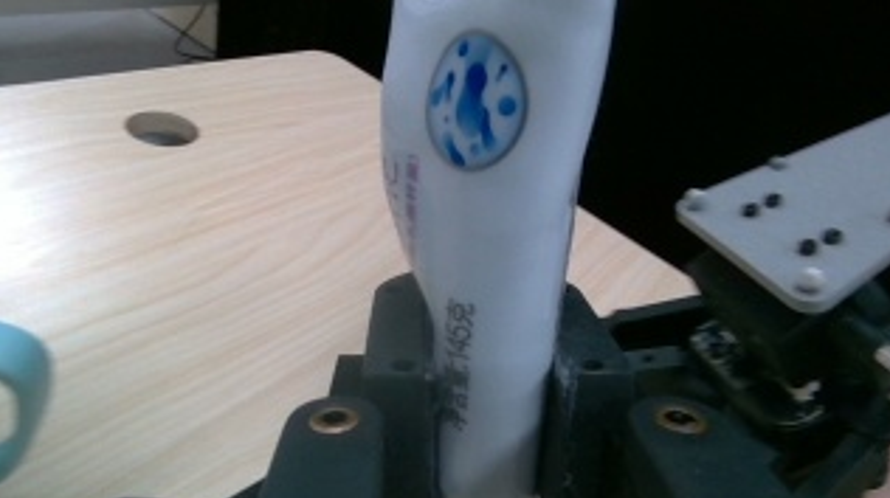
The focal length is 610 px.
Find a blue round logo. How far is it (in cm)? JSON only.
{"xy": [477, 85], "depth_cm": 6.7}
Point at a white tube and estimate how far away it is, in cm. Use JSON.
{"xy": [502, 9], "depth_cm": 6.4}
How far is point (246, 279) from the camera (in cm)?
34.7
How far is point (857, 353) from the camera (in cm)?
17.0
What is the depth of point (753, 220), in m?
0.18
